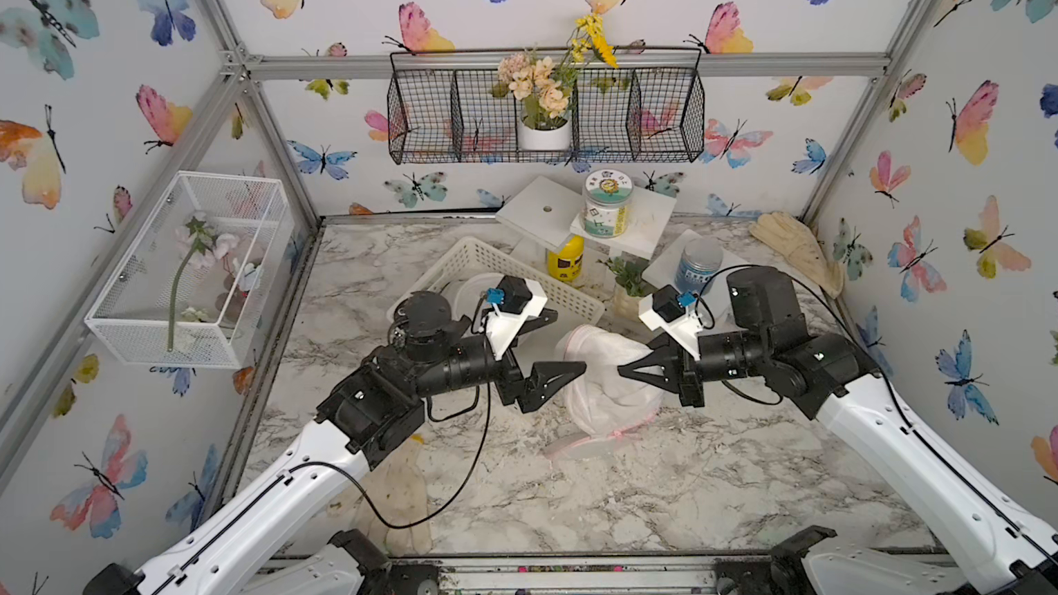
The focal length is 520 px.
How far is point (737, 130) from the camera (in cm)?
110.5
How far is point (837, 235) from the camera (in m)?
1.164
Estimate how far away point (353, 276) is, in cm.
114.0
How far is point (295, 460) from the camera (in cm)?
46.9
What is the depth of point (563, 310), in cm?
104.7
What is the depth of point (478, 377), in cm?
57.6
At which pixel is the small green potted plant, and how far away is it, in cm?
(628, 272), 100.9 cm
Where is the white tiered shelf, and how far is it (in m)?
(547, 213), 1.033 m
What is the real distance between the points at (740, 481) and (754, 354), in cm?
36.8
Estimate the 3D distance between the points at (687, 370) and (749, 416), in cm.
41.6
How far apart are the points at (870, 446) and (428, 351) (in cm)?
42.9
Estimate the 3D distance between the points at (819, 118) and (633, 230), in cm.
51.3
